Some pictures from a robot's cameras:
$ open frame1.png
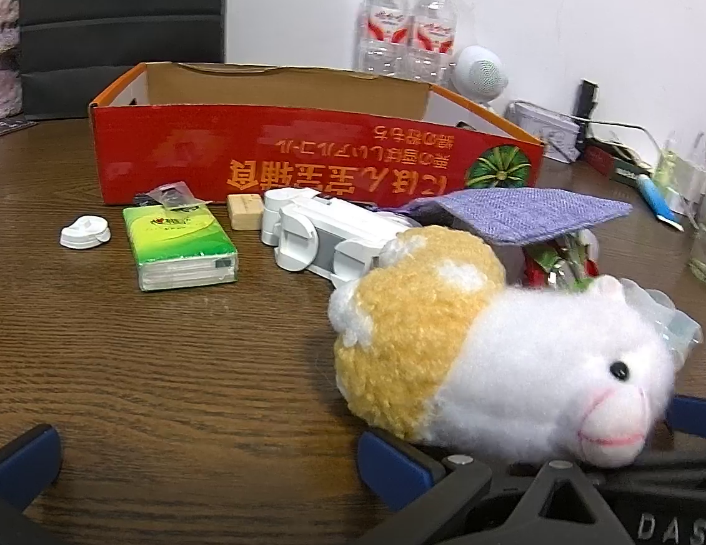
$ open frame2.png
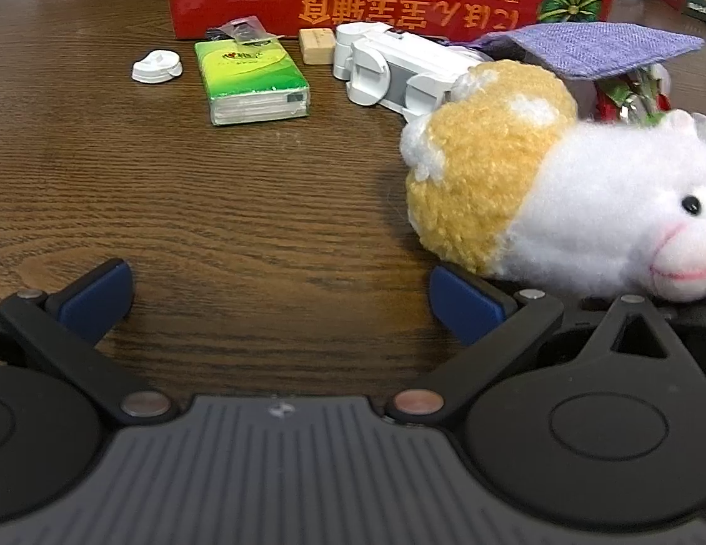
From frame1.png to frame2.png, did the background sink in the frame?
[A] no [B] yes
A
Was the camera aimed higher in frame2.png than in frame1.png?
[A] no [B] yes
A
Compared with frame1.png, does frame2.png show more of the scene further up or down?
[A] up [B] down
B
